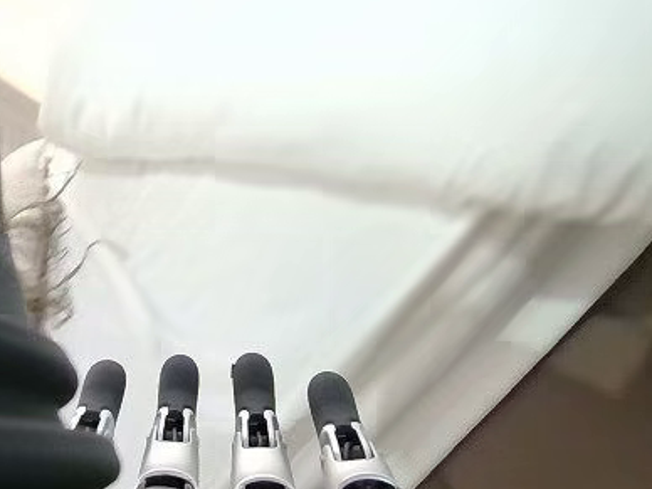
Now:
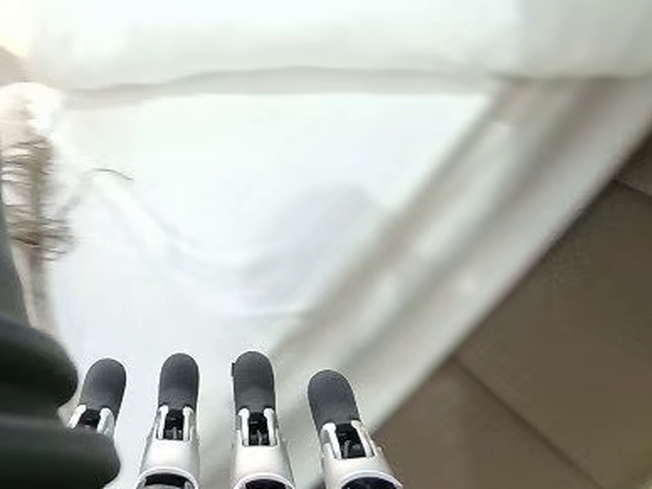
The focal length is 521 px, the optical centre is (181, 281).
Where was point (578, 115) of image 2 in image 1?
[563, 243]
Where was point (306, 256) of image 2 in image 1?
[288, 366]
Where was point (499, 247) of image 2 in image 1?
[488, 367]
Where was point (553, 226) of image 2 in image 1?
[544, 348]
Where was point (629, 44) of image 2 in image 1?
[606, 190]
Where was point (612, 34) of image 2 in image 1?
[588, 179]
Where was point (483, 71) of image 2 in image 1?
[463, 195]
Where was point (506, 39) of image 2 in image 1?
[481, 174]
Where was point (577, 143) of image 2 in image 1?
[563, 269]
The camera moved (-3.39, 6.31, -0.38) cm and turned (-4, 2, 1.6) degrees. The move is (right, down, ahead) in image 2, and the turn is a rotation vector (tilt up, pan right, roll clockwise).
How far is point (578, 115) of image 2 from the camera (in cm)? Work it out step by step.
In image 1: (563, 243)
Lens distortion: too large to triangulate
Depth: about 41.8 cm
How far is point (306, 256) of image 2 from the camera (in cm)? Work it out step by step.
In image 1: (288, 366)
Lens distortion: small
With the camera's turn undone = (288, 366) rotated by (4, -2, -1.6) degrees = (270, 326)
Parallax in y = 326 - 256 = 70 px
Pixels from centre = 326 - 281 = 45 px
Depth = (focal length * move down - pixels from centre * move ahead) / parallax = (521 * 6.31 - 45 * (-0.38)) / 70 = (3287.51 - (-17.1)) / 70 = 3304.61 / 70 = 47.2 cm
